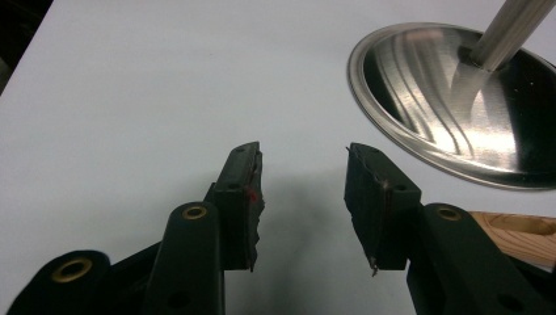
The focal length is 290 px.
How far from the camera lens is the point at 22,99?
15.3 cm

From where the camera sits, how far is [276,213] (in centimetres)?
12.2

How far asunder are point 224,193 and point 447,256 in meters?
0.049

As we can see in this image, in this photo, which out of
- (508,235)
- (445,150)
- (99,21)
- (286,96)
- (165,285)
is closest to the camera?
(165,285)

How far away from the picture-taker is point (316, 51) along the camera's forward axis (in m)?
0.194

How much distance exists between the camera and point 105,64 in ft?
0.572

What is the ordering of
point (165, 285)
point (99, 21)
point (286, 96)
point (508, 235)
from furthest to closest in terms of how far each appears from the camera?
1. point (99, 21)
2. point (286, 96)
3. point (508, 235)
4. point (165, 285)

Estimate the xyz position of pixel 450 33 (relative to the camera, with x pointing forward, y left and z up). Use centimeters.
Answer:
(20.2, -12.3, 8.9)

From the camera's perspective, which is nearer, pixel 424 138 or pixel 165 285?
pixel 165 285

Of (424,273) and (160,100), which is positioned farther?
(160,100)

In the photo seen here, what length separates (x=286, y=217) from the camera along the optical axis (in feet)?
0.396

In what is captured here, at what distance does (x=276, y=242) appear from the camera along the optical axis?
0.375ft

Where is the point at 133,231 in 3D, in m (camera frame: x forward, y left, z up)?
(0.114, 0.058, -0.030)

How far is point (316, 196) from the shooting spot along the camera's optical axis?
12.8cm

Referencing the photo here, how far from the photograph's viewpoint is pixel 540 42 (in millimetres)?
216

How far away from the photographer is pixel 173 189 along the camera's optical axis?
126mm

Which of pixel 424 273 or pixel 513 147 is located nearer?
pixel 424 273

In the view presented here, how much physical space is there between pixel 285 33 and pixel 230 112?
0.088 metres

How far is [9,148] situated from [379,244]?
0.546 ft

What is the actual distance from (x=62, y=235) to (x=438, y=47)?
234mm

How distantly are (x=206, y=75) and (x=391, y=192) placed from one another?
5.48 inches

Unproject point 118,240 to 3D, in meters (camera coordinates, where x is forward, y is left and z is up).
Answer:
(0.111, 0.063, -0.033)

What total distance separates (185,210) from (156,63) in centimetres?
14.2
